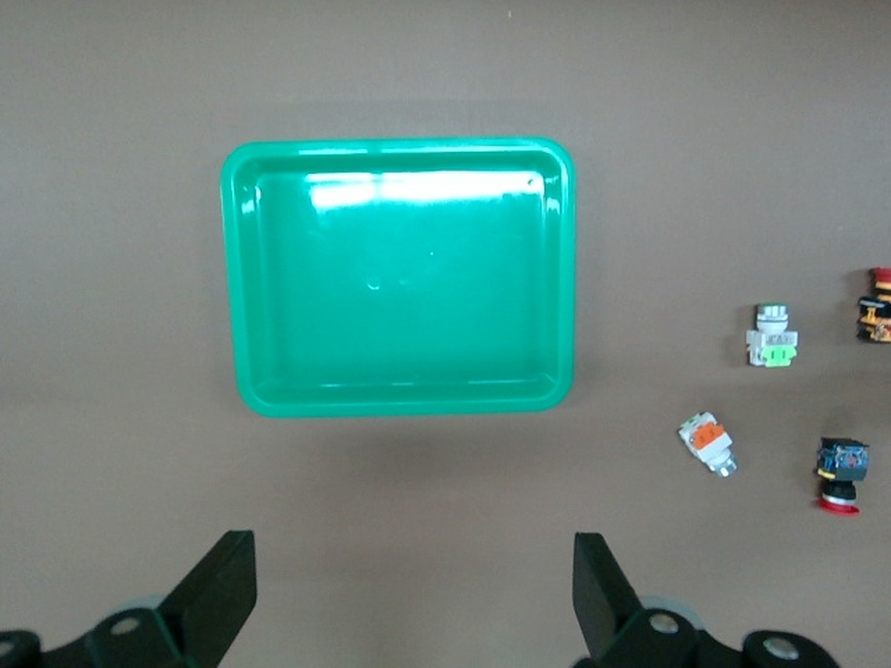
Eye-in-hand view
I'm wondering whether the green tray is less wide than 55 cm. yes
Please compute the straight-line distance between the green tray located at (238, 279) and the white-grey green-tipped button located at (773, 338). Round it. distance from the green tray to the white-grey green-tipped button is roughly 53 cm
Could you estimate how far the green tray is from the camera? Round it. The green tray sits 51 cm from the camera.
